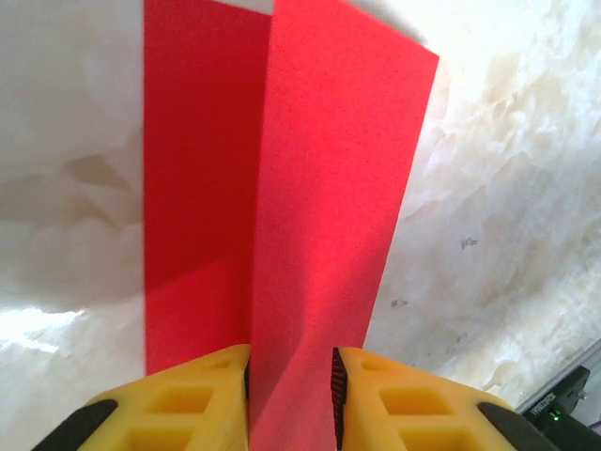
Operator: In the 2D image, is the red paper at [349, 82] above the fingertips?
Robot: Yes
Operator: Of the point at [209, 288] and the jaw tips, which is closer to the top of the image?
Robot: The point at [209, 288]
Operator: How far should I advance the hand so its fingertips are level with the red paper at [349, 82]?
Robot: ~5.2cm
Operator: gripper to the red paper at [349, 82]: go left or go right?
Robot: Right
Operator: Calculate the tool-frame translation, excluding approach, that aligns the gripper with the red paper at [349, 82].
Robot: 1.6cm to the right; 6.3cm up
